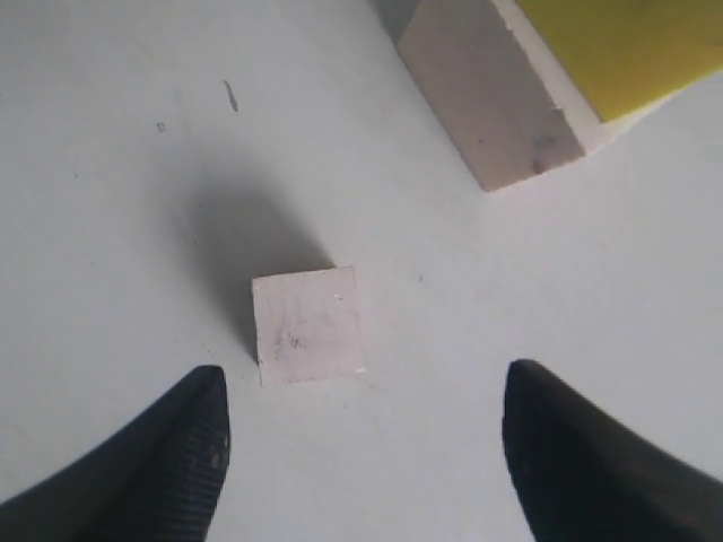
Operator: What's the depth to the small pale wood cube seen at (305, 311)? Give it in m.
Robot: approx. 0.204 meters
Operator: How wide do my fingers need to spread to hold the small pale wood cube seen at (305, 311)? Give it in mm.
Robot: approx. 38 millimeters
